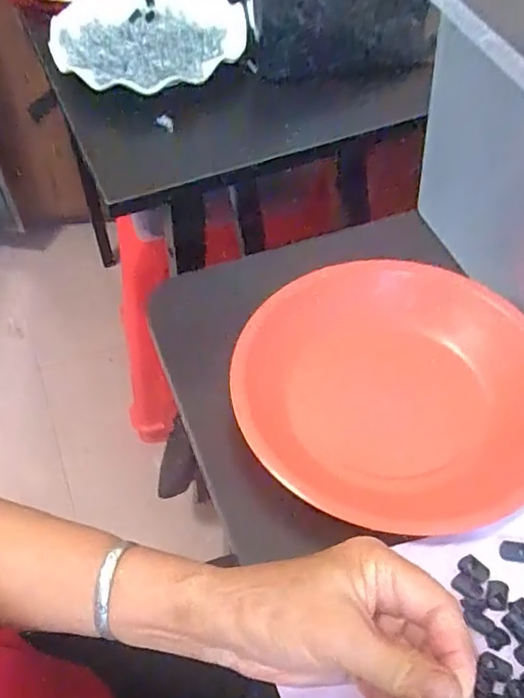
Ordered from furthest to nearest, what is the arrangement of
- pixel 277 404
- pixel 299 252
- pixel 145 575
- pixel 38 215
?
1. pixel 38 215
2. pixel 299 252
3. pixel 277 404
4. pixel 145 575

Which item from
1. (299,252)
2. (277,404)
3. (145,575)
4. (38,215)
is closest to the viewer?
(145,575)

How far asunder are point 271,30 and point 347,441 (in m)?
0.417

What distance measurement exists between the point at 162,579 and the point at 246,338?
0.545ft

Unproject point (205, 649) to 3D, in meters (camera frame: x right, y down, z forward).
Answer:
(-0.028, 0.149, 0.250)

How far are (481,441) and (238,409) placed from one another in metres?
0.147

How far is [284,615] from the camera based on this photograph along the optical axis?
0.228m

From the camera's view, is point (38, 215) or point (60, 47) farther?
point (38, 215)

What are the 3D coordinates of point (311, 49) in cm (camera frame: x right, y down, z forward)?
(4.1, -26.4, 60.0)

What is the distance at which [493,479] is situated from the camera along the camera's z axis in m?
0.320

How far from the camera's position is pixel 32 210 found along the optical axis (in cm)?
157.8

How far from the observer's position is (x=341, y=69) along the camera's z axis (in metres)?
0.613

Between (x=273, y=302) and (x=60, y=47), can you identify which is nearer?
(x=273, y=302)

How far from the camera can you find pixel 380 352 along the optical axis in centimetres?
39.1

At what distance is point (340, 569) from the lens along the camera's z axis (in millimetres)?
243

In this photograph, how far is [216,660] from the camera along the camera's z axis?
0.818ft

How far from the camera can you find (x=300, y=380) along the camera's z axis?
37.0 centimetres

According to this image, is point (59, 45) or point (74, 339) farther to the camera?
point (74, 339)

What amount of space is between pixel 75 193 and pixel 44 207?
0.096 meters

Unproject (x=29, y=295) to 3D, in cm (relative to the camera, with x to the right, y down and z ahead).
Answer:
(-61.6, -12.5, 148.2)

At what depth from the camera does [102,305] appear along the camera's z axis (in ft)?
4.751

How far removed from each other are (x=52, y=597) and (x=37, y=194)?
1.479 m

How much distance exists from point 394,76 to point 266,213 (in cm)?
16.3
